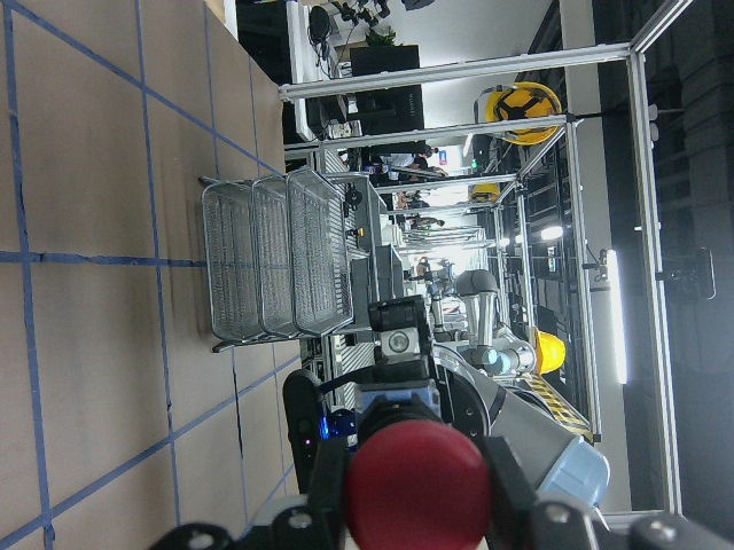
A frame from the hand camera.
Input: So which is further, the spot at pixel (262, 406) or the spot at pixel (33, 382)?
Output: The spot at pixel (262, 406).
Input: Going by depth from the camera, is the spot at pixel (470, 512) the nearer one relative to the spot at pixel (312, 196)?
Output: Yes.
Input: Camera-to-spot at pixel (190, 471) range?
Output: 772 millimetres.
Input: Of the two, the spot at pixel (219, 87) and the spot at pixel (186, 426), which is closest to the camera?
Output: The spot at pixel (186, 426).
